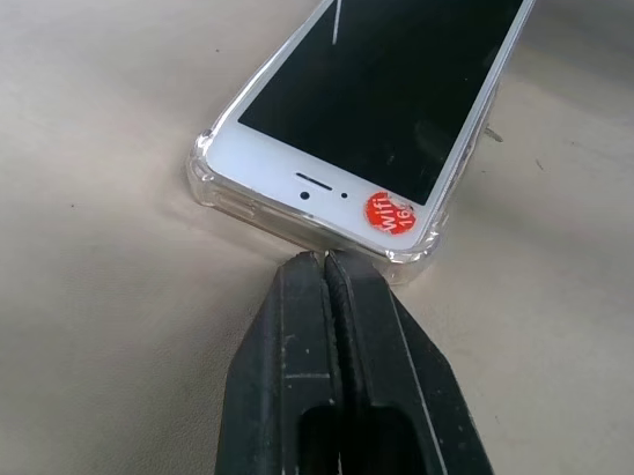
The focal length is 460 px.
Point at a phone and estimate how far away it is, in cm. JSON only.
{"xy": [347, 138], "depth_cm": 11.1}
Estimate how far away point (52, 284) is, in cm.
9.7
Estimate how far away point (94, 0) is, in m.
0.137
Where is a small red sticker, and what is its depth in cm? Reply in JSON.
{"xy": [391, 216], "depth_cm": 10.1}
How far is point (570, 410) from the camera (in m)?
0.095
